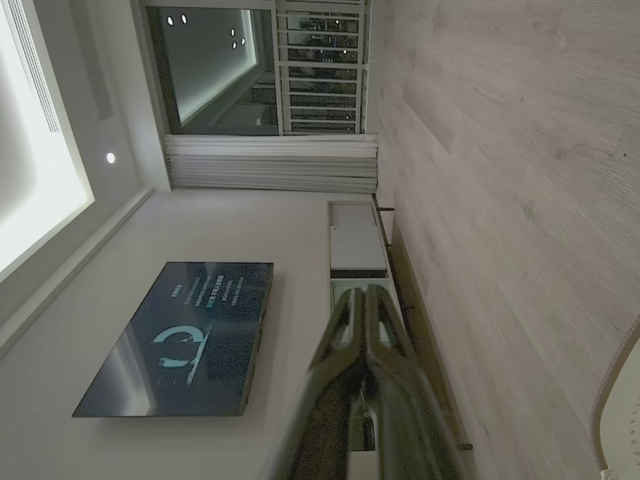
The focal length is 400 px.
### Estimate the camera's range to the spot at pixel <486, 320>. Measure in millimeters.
1282 mm from the camera.

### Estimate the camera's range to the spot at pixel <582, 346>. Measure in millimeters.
760 mm from the camera.

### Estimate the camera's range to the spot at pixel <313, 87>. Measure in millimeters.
4386 mm from the camera.

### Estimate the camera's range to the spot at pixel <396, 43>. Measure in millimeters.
3059 mm from the camera.

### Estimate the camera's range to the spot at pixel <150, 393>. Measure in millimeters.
1947 mm from the camera.

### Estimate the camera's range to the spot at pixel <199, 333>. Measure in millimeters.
2284 mm from the camera.

